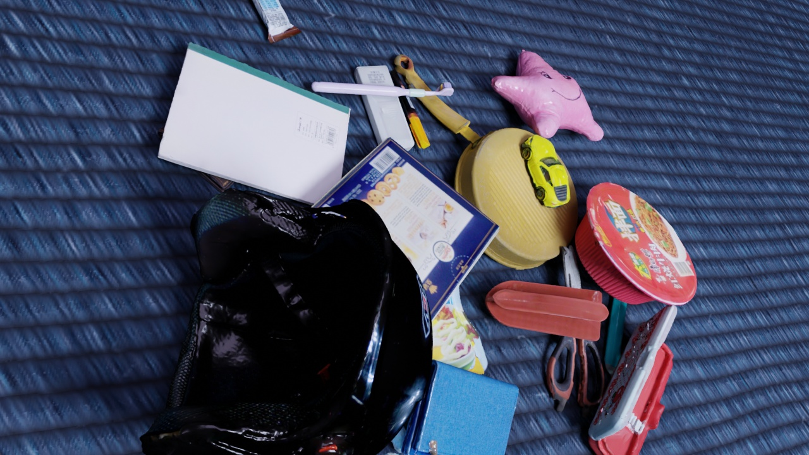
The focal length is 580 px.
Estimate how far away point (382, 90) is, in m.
0.748
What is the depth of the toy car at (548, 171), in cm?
79.1
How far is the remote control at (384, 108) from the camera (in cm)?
77.6
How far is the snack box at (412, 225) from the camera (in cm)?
68.1
